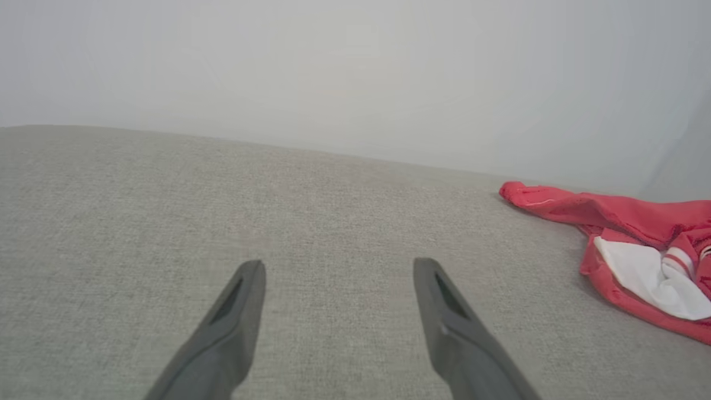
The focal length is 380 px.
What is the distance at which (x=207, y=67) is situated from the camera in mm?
509

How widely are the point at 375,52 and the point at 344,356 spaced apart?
0.438 metres

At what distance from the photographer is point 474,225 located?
0.316 m

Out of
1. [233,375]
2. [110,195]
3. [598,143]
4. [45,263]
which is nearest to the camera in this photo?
[233,375]

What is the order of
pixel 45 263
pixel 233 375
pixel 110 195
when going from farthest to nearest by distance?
pixel 110 195 → pixel 45 263 → pixel 233 375

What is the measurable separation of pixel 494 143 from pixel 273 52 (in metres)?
0.378

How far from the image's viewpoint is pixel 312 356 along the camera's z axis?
19.0 centimetres

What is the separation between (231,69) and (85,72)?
19.8 centimetres

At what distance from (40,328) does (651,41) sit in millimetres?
780

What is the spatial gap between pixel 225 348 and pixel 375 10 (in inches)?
19.87

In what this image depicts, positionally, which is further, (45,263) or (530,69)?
(530,69)

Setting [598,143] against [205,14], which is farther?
[598,143]

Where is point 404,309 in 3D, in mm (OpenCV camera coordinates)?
(30, 66, 225)

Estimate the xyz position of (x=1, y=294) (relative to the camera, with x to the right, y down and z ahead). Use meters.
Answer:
(-0.198, 0.052, 0.194)

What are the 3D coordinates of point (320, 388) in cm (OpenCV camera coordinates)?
(-1.7, 9.2, 17.8)

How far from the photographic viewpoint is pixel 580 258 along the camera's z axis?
30.4cm

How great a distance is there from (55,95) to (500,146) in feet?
2.230

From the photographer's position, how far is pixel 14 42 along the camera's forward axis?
463mm

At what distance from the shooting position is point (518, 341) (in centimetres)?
22.2

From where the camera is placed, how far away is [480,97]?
57.9 centimetres

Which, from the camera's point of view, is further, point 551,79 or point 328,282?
point 551,79

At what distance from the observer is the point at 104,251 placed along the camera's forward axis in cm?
22.9

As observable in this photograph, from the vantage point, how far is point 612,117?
628 millimetres
